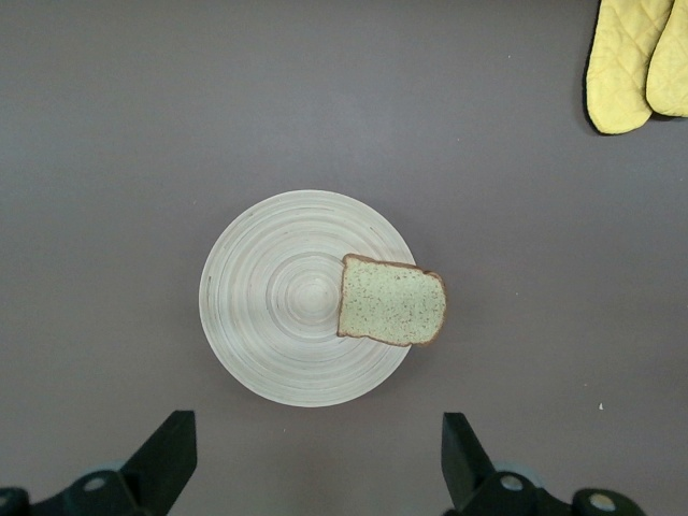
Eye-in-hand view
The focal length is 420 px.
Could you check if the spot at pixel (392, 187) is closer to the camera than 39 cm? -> No.
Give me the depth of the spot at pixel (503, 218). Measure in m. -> Roughly 0.586 m.
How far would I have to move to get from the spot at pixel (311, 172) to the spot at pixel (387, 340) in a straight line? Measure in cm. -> Roughly 25.0 cm.
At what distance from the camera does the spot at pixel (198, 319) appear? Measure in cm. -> Roughly 59.9 cm.
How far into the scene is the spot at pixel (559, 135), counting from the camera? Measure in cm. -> Roughly 57.1 cm.
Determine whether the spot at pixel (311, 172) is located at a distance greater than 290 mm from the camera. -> Yes.
